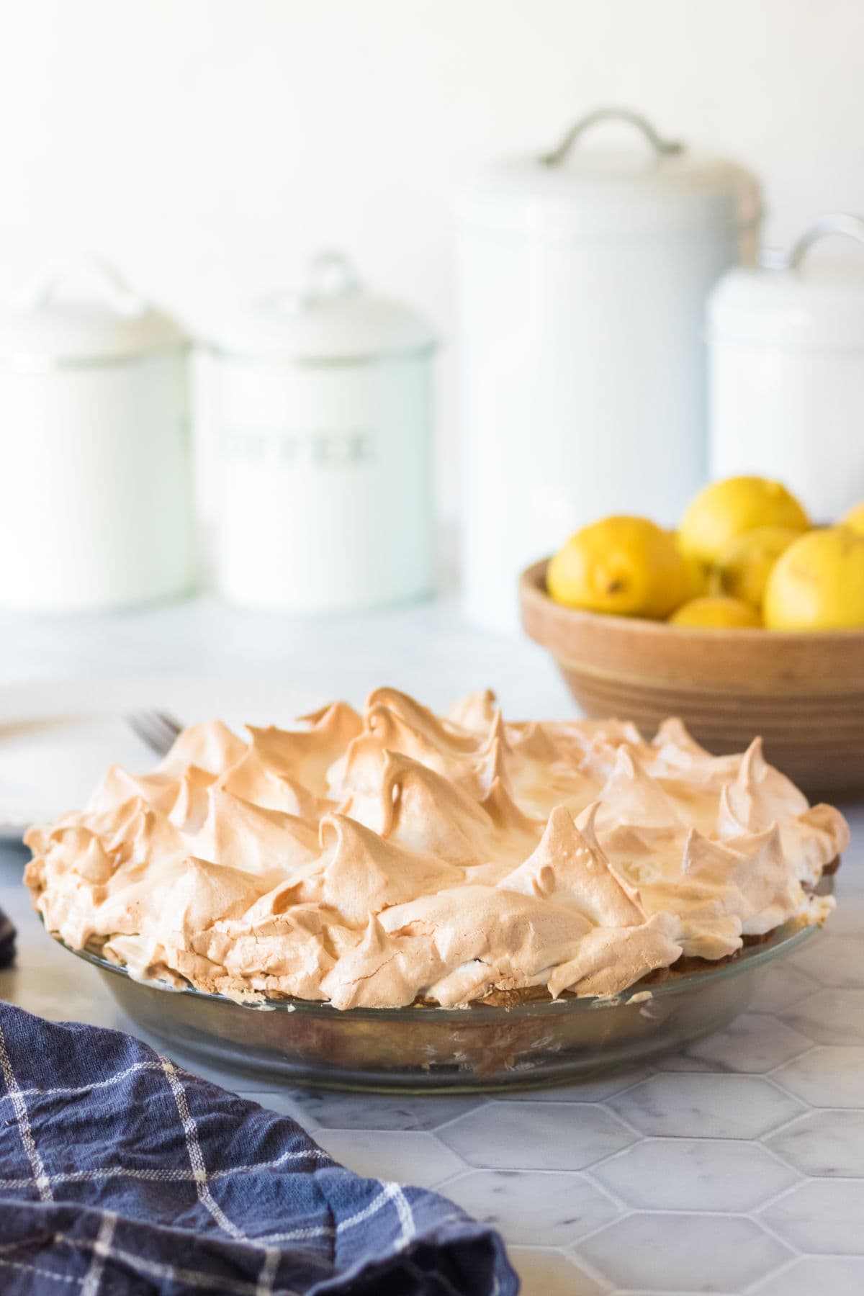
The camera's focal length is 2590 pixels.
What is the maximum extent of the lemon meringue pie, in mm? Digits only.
262
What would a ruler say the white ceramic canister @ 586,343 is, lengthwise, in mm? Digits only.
279
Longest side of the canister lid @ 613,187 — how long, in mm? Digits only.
155
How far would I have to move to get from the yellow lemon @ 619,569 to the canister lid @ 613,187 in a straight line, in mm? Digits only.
307
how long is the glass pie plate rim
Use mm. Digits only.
235
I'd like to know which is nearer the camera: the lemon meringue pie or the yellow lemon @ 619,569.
lemon meringue pie
